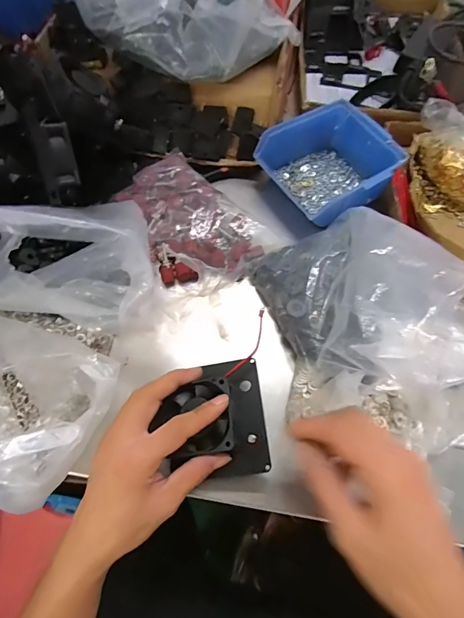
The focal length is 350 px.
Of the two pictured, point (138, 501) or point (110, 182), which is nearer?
point (138, 501)

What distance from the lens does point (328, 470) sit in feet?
0.763

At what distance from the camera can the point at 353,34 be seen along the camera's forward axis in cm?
57.6

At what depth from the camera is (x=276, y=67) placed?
0.457 m

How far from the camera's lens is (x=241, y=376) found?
328 mm

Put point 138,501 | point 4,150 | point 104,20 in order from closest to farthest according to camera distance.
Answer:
point 138,501 < point 4,150 < point 104,20

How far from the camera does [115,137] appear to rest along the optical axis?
1.358ft

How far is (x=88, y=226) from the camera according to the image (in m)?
0.230

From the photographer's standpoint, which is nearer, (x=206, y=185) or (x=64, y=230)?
(x=64, y=230)

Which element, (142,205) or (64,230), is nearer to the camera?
(64,230)

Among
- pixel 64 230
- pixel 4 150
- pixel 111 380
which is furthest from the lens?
pixel 4 150

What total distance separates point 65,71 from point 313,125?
0.924 feet

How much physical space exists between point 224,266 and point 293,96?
33.7 cm

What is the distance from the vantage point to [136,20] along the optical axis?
1.243ft

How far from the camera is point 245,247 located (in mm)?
401

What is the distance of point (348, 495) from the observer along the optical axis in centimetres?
21.7

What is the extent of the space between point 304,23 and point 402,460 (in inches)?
25.19

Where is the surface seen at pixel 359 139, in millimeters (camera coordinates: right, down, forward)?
(157, -209, 435)

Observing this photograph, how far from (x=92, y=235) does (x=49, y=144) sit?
0.522 ft

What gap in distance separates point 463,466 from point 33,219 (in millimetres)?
400

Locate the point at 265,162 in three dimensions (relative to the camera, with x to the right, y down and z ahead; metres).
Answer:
(0.042, -0.184, 0.440)

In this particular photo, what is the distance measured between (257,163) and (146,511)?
385 millimetres

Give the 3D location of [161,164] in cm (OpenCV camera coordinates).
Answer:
(-8.5, -17.5, 42.6)
